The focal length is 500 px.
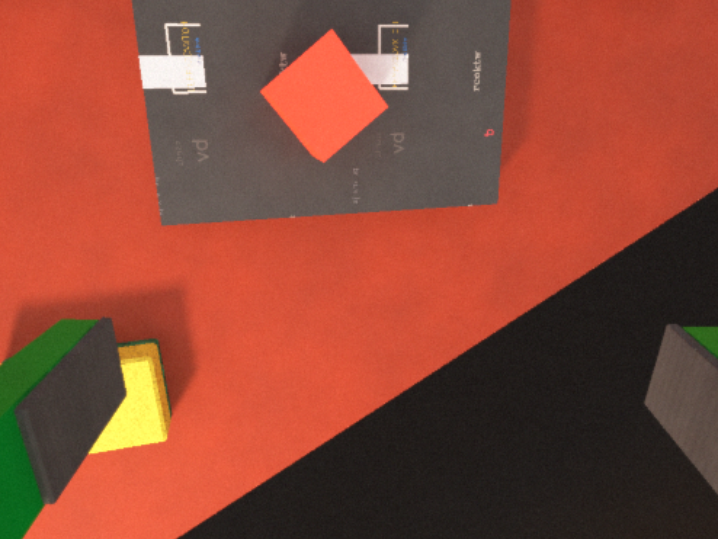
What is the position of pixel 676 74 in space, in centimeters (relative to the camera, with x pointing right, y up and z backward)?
(21.0, 12.9, -33.9)

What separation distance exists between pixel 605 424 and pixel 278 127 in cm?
56.3

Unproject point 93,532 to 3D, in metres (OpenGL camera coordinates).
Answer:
(-0.182, -0.180, -0.340)

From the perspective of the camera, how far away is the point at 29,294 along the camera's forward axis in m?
0.285

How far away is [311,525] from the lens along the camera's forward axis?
73.0 centimetres

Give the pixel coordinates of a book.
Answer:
[273, 16]

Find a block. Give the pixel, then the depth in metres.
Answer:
(324, 98), 0.233 metres

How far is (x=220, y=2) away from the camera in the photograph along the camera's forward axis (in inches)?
9.55

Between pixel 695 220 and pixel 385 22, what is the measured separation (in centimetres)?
81.0

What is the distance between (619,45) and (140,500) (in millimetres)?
436

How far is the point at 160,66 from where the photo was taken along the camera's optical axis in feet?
0.802

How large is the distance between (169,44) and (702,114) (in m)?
0.346

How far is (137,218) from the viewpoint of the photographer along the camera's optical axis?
287 mm

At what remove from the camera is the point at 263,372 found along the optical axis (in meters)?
0.334

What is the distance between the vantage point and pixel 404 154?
11.27 inches

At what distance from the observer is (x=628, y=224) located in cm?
36.5
